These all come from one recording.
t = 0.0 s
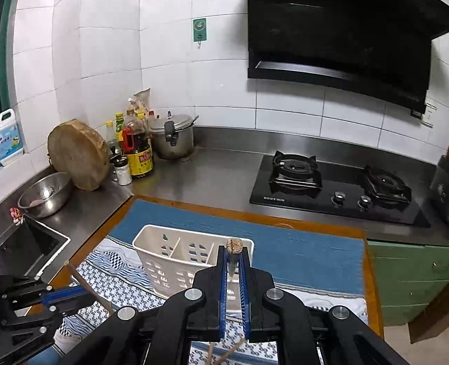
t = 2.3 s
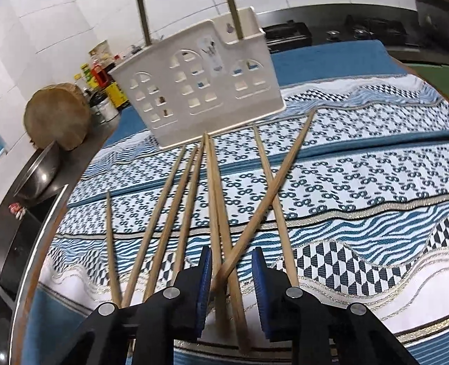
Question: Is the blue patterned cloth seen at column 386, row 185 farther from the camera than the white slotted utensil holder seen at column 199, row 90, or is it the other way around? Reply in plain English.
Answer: The white slotted utensil holder, I'd say.

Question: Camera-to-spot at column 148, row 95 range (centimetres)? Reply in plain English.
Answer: About 24.7 cm.

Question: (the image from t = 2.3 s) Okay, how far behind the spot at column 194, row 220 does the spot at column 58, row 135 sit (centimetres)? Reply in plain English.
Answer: I'd say 46.5 cm.

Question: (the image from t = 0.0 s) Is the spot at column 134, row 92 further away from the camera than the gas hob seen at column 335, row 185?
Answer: Yes.

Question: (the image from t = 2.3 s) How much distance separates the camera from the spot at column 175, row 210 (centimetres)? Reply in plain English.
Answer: Maybe 21.1 cm.

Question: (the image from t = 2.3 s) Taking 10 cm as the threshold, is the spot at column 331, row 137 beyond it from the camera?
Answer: Yes.

